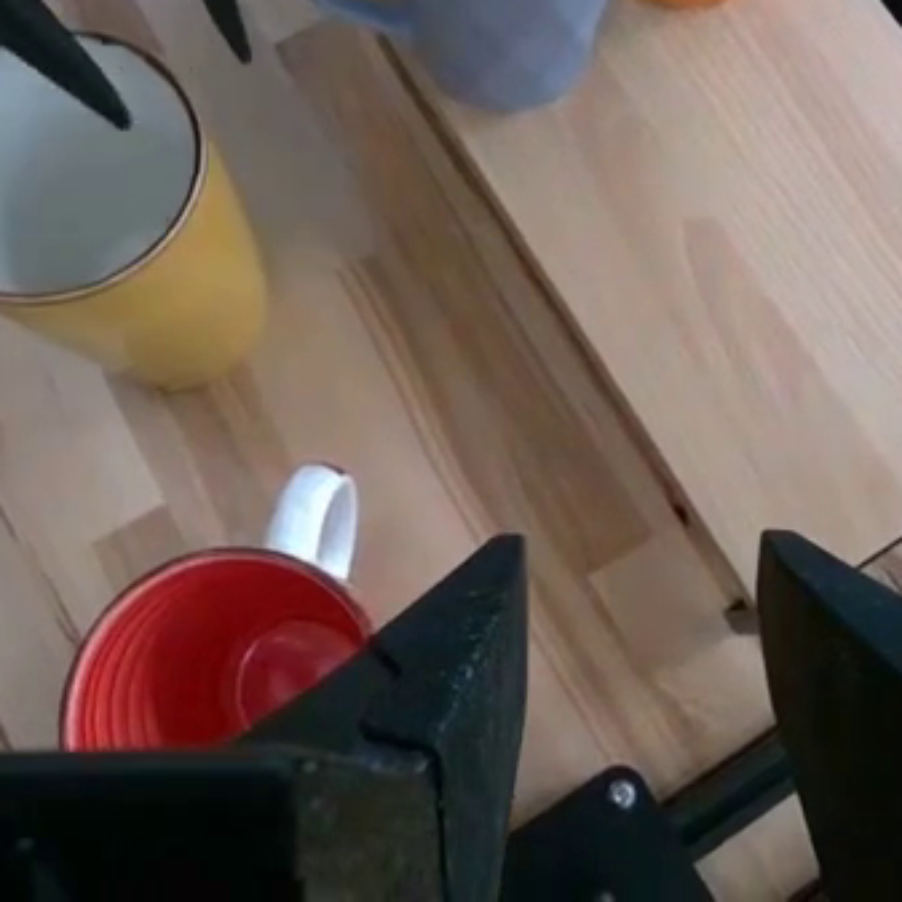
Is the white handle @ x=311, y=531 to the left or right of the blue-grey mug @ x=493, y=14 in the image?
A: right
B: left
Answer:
B
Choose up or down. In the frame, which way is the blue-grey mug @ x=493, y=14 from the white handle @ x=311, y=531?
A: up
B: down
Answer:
A
